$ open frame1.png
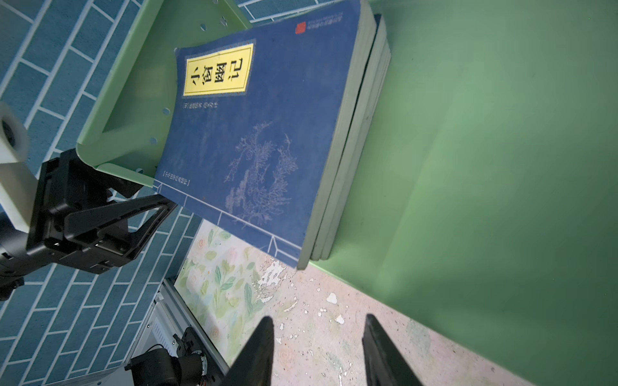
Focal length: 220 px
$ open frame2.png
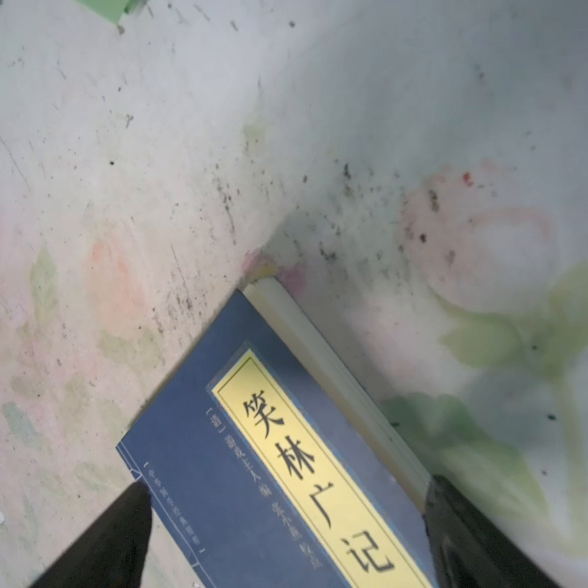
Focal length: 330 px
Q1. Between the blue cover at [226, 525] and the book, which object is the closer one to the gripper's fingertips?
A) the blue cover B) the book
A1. B

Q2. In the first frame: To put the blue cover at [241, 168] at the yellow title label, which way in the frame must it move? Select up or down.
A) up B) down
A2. A

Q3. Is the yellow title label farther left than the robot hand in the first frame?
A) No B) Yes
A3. B

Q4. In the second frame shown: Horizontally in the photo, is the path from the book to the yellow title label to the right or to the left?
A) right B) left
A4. A

